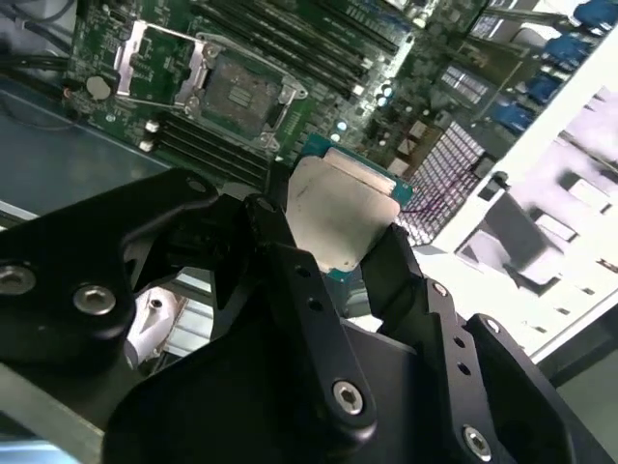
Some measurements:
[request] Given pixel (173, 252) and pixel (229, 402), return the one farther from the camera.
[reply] pixel (173, 252)
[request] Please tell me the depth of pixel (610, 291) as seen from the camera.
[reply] 482 mm
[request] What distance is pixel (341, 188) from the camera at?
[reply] 142 mm
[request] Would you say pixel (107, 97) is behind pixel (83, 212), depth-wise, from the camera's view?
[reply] yes
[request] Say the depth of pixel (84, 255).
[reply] 69 mm
